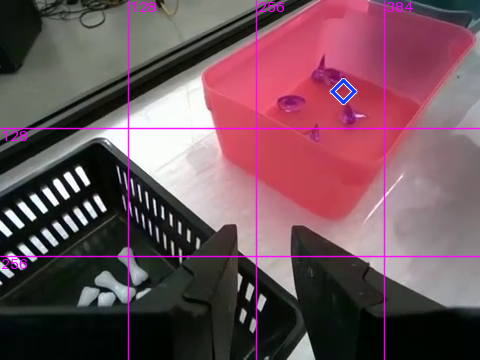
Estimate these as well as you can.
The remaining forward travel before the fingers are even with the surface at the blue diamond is 217 millimeters.
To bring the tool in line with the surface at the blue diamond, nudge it right.
